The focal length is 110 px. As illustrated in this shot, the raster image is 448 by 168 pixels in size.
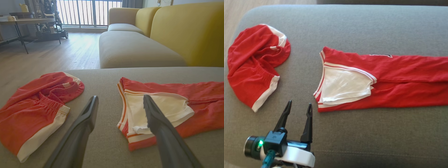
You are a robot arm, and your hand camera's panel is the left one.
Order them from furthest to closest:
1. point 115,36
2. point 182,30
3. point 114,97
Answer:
point 115,36 > point 182,30 > point 114,97

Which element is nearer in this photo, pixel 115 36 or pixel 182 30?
pixel 182 30

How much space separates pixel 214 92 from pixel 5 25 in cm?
284.6

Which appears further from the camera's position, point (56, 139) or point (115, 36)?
point (115, 36)

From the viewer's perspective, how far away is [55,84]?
34.1cm

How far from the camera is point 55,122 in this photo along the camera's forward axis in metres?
0.220

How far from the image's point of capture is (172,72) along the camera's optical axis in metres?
0.443

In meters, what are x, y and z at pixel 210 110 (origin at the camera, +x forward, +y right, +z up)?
(0.240, 0.228, -0.061)

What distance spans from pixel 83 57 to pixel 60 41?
122.1 cm

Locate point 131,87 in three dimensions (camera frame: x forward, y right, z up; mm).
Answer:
(301, 53, -10)

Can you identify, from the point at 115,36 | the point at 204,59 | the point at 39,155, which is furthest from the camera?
the point at 115,36

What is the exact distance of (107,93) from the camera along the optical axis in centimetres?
32.6

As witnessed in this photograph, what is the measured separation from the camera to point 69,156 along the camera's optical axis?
5.4 centimetres

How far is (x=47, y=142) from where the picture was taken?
0.213m

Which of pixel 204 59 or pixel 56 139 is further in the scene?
pixel 204 59

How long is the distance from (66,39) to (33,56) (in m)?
1.201

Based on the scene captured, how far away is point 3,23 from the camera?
1.701m

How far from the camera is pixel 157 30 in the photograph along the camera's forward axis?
1344 mm

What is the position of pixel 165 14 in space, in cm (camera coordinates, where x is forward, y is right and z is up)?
(114.3, 54.7, 71.3)

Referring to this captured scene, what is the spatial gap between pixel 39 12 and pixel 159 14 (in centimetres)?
248.0

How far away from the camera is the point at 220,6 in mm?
565

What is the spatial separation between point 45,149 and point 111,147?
117 millimetres

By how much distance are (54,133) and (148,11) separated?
6.651 ft
